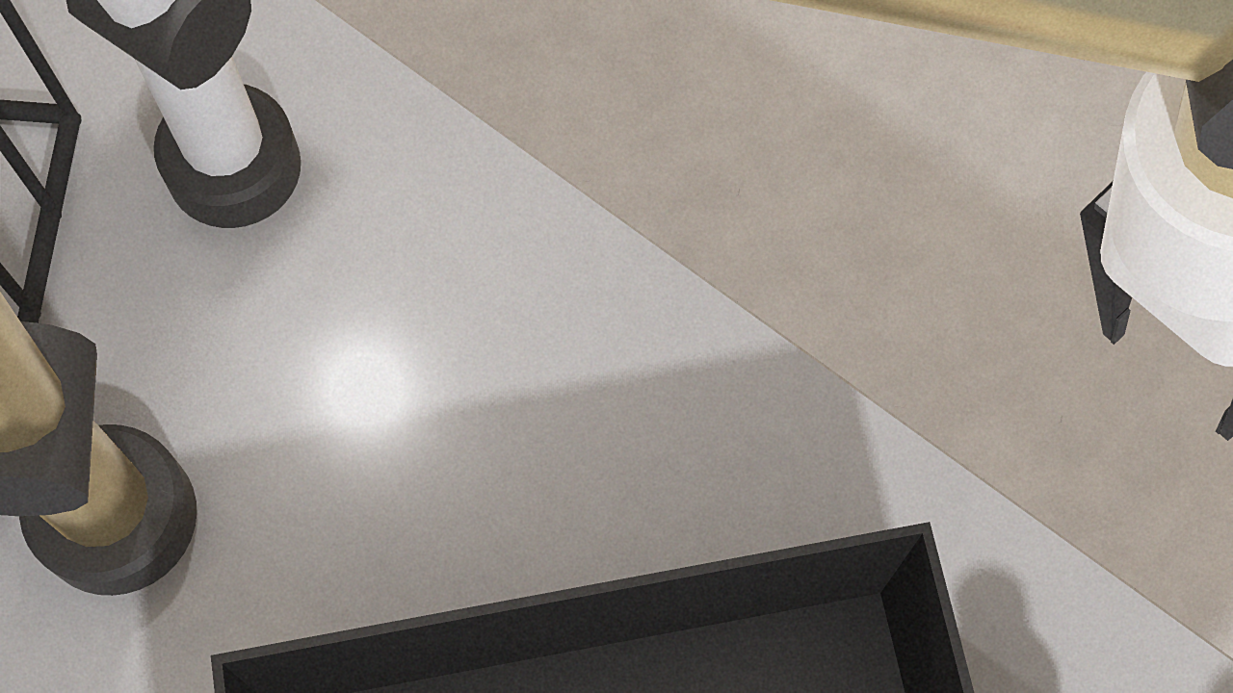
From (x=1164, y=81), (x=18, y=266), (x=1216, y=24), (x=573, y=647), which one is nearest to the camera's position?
(x=1216, y=24)

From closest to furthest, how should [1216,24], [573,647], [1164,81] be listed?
[1216,24]
[1164,81]
[573,647]

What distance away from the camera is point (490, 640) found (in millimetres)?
760

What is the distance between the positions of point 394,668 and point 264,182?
25.7 cm

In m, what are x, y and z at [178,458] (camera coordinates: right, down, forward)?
(-0.216, 0.055, 0.855)

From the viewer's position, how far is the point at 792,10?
1.699 meters

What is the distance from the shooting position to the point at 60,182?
2.935ft

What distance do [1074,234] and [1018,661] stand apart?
34.12 inches

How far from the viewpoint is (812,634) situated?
824 millimetres

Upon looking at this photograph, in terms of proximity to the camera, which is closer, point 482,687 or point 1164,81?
point 1164,81

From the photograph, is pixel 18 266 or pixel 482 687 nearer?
pixel 482 687

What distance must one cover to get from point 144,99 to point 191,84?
0.179 metres

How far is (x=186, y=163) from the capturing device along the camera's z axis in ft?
2.862

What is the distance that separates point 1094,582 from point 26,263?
1.832 feet

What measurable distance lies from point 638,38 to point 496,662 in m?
0.985

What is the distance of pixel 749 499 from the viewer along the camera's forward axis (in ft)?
2.789

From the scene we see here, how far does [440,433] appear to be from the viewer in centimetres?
86.1

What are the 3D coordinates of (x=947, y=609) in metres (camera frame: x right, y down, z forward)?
(0.135, 0.108, 0.711)

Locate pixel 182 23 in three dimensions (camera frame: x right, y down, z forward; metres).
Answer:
(-0.181, -0.135, 0.724)

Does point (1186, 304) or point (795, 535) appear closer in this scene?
point (1186, 304)

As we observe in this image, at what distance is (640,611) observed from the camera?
0.763 m

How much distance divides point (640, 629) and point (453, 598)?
9.4cm

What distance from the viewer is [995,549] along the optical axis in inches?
33.16
